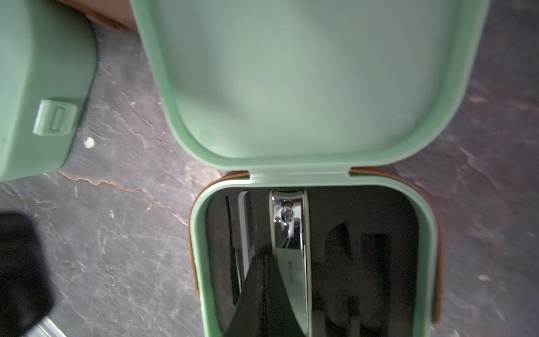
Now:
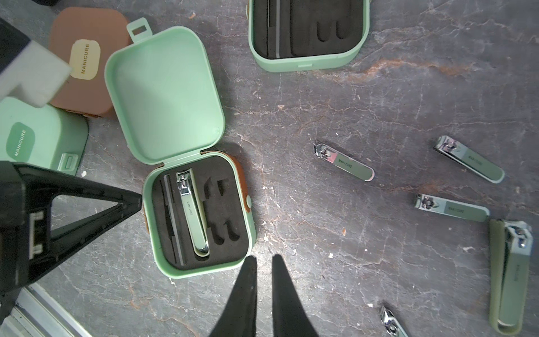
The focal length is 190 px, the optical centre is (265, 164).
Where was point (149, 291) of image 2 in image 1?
out of view
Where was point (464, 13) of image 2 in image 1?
out of view
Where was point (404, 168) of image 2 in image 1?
out of view
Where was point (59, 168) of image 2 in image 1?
[37, 128]
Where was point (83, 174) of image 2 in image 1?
[88, 144]
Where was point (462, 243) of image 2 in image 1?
out of view
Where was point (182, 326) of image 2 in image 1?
out of view
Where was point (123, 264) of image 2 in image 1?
[158, 309]
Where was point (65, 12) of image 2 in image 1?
out of view
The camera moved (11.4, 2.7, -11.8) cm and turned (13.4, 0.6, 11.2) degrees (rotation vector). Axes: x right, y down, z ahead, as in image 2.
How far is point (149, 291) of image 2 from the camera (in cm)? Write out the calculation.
In image 1: out of view, so can't triangulate
Depth ≈ 21.6 cm
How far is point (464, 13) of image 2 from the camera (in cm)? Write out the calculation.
In image 1: out of view, so can't triangulate
Depth ≈ 17.2 cm
